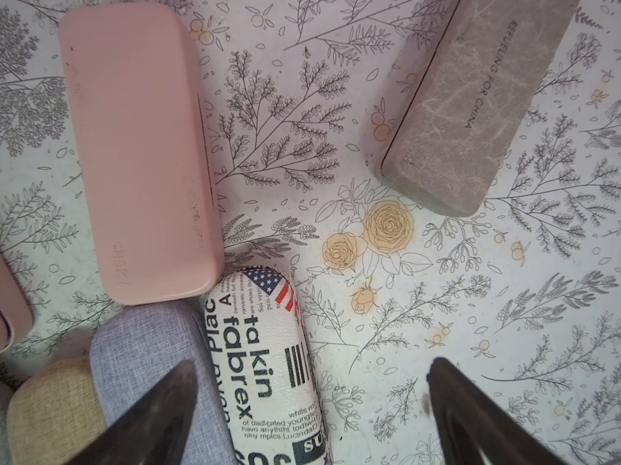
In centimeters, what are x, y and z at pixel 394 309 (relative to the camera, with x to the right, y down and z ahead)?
(6.2, 5.3, 19.4)

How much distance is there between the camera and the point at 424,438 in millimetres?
202

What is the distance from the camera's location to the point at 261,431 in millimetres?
157

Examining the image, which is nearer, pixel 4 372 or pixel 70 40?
pixel 70 40

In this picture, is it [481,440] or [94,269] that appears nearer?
[481,440]

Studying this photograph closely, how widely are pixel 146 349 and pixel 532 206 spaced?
0.27 metres

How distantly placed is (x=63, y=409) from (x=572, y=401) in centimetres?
34.9

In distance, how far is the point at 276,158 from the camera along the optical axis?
0.18 m

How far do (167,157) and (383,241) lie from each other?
14.8 cm

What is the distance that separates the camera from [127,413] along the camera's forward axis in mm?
71

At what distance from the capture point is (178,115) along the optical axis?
0.15 metres

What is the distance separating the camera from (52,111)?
167mm

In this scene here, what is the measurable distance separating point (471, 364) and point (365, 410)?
0.09m

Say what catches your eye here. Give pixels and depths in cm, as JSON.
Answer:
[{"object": "brown case", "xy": [479, 108], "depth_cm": 15.2}]

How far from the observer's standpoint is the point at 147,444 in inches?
2.74

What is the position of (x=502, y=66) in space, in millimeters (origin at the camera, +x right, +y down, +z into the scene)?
(114, -92, 153)

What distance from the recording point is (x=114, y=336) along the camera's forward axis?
14.9cm
